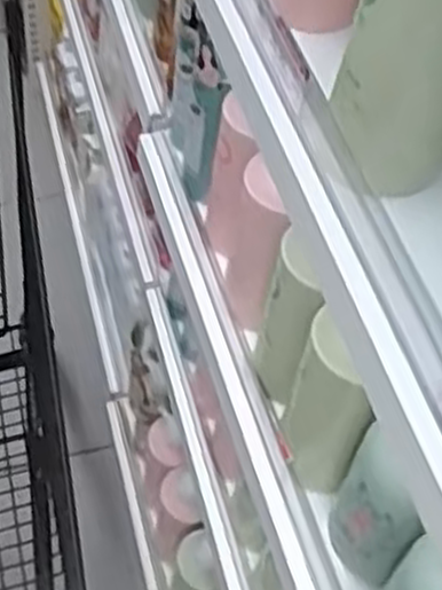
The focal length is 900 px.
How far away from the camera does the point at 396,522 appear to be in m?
0.65

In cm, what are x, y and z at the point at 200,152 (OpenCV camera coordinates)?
(-2.0, -14.1, 88.2)

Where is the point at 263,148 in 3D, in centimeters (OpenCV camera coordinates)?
(3.6, -12.3, 74.7)

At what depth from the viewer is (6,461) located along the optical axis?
3.539ft

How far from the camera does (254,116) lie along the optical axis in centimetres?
76.1

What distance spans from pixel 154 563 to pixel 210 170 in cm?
62.4

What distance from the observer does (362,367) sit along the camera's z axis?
641mm

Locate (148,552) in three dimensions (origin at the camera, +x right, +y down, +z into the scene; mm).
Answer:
(-102, 349, 1276)

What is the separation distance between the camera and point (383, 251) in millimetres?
555

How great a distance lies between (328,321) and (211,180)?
246 mm

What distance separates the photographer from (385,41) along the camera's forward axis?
50.2cm

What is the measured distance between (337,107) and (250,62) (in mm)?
191

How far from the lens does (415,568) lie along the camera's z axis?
622 millimetres

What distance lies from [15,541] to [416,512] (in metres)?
0.56

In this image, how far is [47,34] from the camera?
6.131ft

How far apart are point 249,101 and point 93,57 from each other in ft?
2.57

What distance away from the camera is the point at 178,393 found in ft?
3.96
